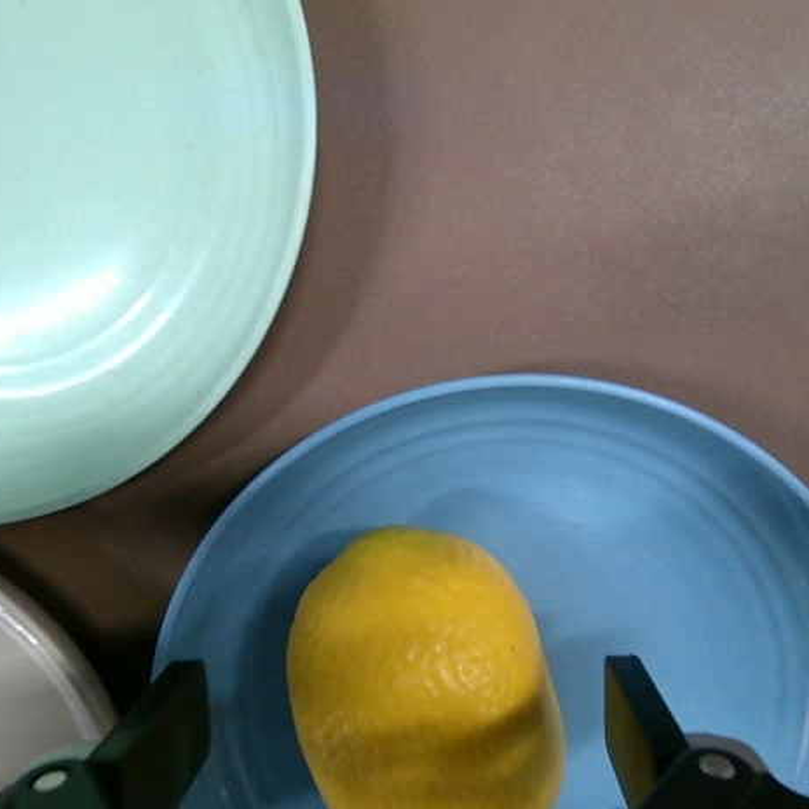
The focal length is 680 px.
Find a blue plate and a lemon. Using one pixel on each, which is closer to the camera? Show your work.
Blue plate: pixel (710, 522), depth ≈ 17.6 cm
Lemon: pixel (422, 684), depth ≈ 13.2 cm
Comparison: 13.2 < 17.6
Answer: lemon
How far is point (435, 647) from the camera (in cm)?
13.5
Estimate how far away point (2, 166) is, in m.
0.173
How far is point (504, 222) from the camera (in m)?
0.177
